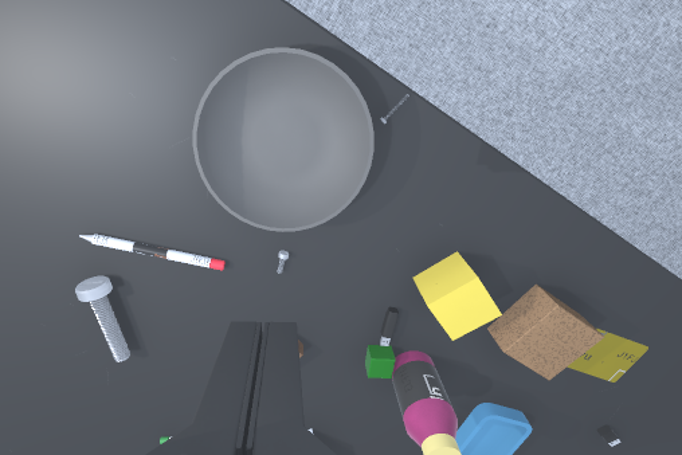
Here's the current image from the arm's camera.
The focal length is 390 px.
what's the forward distance to the bolt near (394, 109) from the fingertips along the tool axis
(in millimetres) -> 246 millimeters.
How much further along its pointing direction must the tool tip go to reach the level of the block near (380, 361), in millimetres? -> 219 millimeters.
how much do we translate the arm in the plane normal to the approach direction to target the bottle
(in millimetres) -> Right 121 millimeters / down 219 millimeters.
Give me the range from the camera to the bottle. (in millimetres) -> 347 millimeters.
What translation, sideways and vertical only, points the jaws at the bolt near (394, 109), in millimetres? -> Right 80 millimeters / up 26 millimeters.
if the hand moves 400 millimeters straight ahead, does it still fall short of the bowl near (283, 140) -> No.
Which way is the plug near (388, 325), left or right of the gripper jaws? -> Right.
